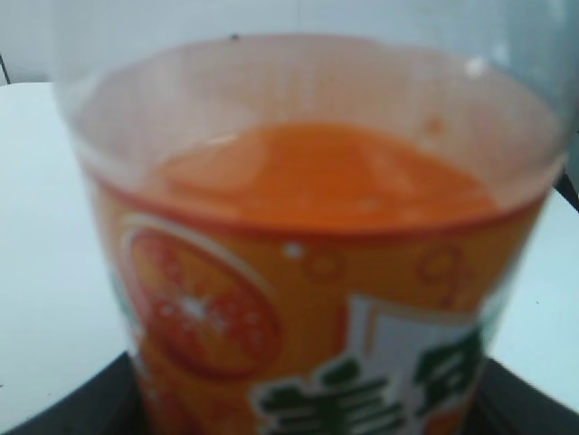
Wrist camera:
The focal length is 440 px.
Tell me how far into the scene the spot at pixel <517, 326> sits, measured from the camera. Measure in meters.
It's 0.21 meters away.
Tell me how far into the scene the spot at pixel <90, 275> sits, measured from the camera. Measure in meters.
It's 0.25 meters away.
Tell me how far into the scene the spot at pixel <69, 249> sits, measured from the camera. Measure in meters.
It's 0.27 meters away.
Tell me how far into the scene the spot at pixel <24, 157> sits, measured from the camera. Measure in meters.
It's 0.36 meters away.
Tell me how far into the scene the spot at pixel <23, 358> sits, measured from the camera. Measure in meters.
It's 0.20 meters away.
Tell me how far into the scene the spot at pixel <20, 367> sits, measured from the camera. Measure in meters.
It's 0.20 meters away.
